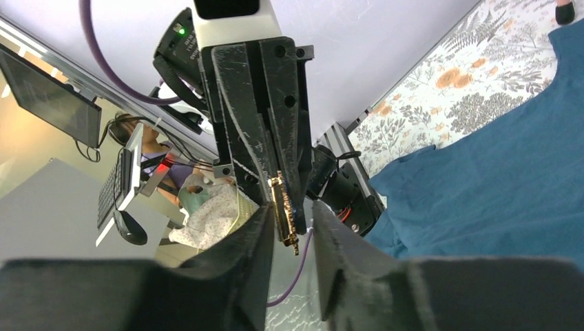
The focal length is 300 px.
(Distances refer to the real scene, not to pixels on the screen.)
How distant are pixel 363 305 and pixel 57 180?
2702 millimetres

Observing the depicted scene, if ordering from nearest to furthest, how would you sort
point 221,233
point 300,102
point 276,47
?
point 276,47 < point 300,102 < point 221,233

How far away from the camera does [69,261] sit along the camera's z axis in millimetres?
35

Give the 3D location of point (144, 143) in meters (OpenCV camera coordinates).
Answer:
(-0.408, -0.070, 0.808)

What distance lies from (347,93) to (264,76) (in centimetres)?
63.1

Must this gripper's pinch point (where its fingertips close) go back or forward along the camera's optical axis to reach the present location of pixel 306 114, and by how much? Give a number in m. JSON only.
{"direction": "forward", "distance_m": 0.071}

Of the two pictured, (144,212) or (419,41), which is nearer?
(419,41)

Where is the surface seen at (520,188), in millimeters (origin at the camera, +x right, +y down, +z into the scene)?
(258, 22, 337)

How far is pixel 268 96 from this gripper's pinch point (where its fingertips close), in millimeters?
77

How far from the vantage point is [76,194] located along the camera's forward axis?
2.123 m

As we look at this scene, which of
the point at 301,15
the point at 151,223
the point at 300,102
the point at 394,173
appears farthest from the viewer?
the point at 151,223

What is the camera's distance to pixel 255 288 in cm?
8.6

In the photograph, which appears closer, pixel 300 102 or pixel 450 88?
pixel 300 102

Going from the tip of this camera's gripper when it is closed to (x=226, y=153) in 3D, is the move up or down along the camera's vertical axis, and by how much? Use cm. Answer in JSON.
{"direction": "up", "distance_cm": 3.0}

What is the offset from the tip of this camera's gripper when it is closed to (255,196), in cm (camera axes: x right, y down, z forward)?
(-2.6, 0.1, 5.6)

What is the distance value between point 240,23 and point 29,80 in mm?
662

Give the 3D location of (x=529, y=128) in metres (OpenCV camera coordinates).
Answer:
(0.294, -0.050, 0.368)

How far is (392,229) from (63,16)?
80.0 centimetres

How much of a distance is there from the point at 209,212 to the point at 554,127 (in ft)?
2.637

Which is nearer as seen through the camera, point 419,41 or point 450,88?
point 450,88

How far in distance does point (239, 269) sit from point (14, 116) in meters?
3.125

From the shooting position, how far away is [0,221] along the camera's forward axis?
1.731 metres

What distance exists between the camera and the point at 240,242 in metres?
0.091

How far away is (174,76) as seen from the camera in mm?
273

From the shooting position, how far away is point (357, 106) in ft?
2.656

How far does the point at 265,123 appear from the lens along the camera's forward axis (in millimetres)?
188

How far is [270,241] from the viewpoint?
0.126m
